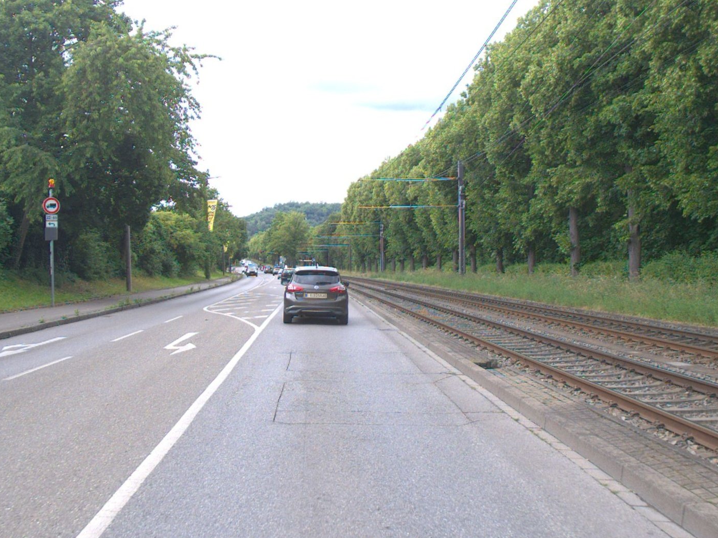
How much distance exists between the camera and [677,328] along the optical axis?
19974 millimetres

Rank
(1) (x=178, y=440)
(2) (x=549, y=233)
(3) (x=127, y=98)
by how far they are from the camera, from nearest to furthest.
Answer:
(1) (x=178, y=440)
(3) (x=127, y=98)
(2) (x=549, y=233)

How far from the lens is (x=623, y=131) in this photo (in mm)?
32068

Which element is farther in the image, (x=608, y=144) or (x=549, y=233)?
(x=549, y=233)

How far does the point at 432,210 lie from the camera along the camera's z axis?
74.6 metres

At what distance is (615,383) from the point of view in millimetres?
12235

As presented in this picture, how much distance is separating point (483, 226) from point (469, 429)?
51907 mm

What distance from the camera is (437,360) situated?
1386 cm

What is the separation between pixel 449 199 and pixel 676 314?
44402 millimetres

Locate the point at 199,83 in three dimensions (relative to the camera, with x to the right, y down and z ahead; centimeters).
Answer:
(-784, -869, 4065)

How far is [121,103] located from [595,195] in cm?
2426

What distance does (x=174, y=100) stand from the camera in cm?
4045

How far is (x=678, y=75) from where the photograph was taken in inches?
1010

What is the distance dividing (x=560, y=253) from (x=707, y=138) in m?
22.0

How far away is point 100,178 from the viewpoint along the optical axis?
38.9m

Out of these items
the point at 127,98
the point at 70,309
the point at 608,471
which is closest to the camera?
the point at 608,471

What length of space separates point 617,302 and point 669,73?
732 centimetres

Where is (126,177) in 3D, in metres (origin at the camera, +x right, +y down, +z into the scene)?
(-11.58, -4.35, 41.25)

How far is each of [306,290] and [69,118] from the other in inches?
668

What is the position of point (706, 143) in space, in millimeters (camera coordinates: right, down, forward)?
(11163, -3841, 26862)

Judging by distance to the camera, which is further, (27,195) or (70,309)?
(27,195)

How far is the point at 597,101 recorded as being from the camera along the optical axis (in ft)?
111

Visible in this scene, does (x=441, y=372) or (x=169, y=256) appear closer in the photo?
(x=441, y=372)
